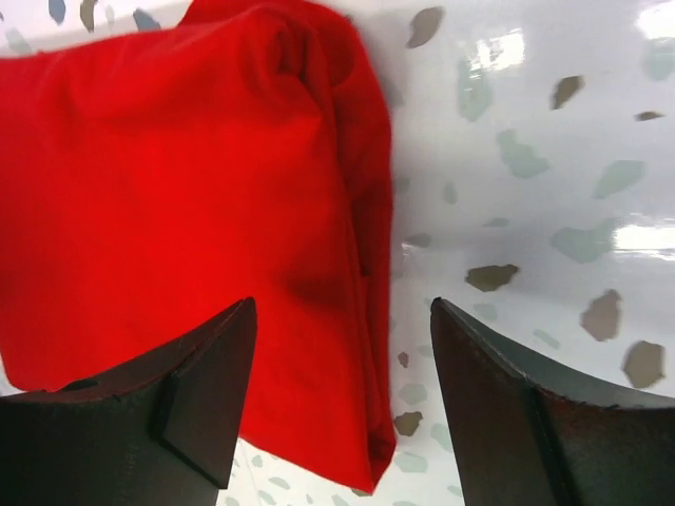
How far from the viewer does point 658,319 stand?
13.8cm

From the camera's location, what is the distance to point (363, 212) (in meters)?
0.158

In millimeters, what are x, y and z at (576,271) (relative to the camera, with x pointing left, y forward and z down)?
(-80, 143, 4)

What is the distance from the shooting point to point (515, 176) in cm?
13.9

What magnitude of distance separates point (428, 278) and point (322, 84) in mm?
85

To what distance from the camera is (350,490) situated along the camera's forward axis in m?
0.248

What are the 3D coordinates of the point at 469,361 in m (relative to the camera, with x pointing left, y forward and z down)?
(-0.031, 0.103, 0.025)

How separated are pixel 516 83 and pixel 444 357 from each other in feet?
0.290

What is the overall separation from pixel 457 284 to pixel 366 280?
36mm

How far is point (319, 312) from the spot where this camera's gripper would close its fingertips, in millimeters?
14

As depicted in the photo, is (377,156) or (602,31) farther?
(377,156)

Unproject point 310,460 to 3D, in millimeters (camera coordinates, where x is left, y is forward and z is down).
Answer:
(17, 192, 94)

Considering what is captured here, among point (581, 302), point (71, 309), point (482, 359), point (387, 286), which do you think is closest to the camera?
point (482, 359)

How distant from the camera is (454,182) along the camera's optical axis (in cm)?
14.9

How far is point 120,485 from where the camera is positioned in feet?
0.213

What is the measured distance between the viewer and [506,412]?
0.080m

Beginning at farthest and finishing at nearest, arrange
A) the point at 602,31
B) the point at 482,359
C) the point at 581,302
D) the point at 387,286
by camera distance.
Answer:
the point at 387,286
the point at 581,302
the point at 602,31
the point at 482,359

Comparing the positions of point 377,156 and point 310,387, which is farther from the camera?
point 310,387

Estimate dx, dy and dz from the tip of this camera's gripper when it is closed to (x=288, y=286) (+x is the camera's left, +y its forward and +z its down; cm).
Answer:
(2.1, 1.2, -0.8)

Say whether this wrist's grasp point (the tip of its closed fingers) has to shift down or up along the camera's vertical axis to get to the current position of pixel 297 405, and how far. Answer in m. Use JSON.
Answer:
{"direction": "down", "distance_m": 0.046}

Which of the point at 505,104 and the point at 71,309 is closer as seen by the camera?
the point at 505,104

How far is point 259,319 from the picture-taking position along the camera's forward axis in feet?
0.572

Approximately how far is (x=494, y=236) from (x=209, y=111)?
109 mm

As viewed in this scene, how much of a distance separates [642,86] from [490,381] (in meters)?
0.095

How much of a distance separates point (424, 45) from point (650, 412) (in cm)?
12.6

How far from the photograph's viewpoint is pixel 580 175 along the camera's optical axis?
0.131 metres

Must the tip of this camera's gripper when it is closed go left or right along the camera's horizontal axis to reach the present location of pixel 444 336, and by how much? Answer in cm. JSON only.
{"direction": "right", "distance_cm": 3.2}
